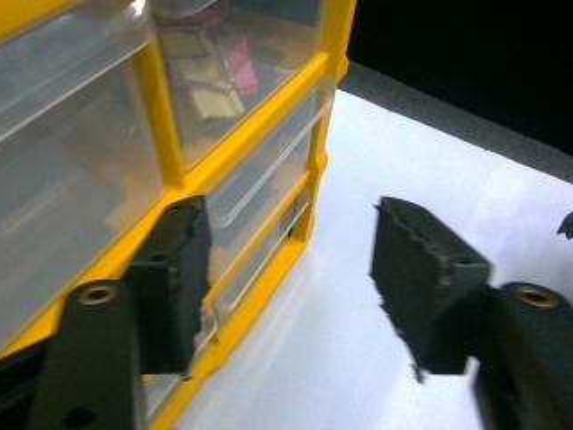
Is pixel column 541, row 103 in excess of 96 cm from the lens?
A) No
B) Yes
B)
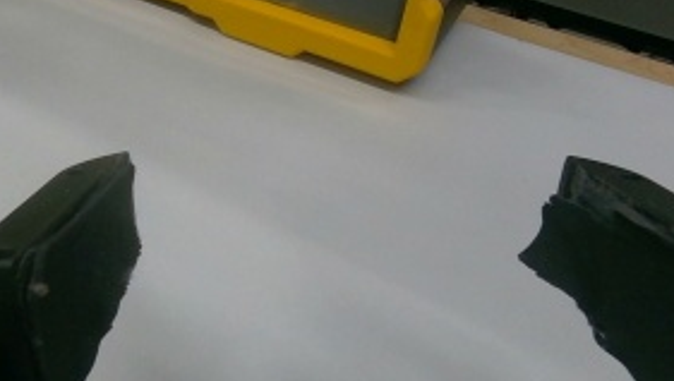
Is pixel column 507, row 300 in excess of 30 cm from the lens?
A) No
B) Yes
A)
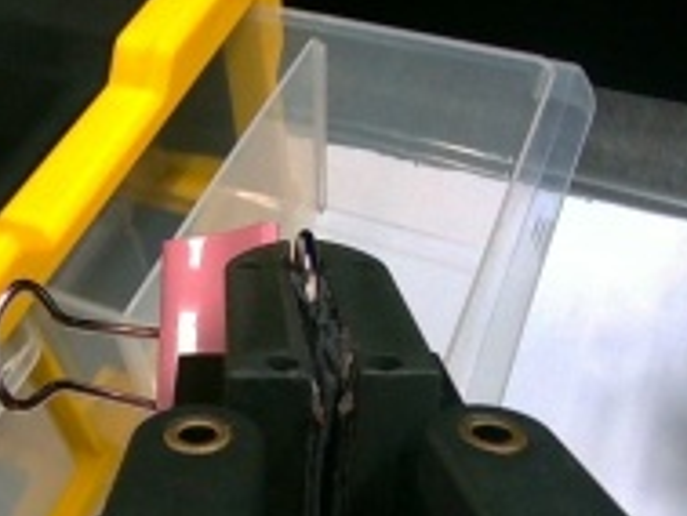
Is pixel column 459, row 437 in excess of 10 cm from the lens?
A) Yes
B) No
B)
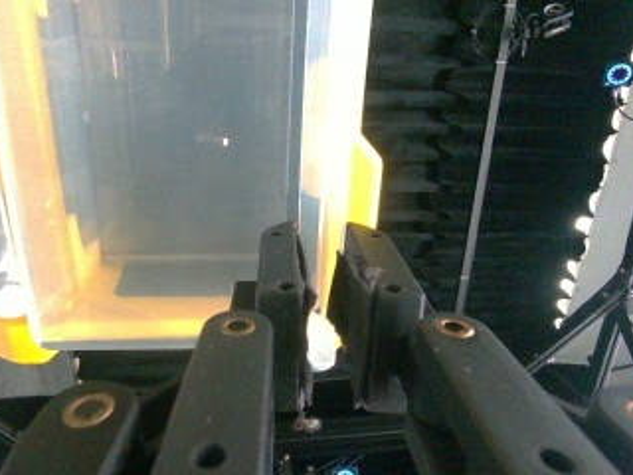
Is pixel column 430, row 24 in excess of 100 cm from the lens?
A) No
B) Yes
B)
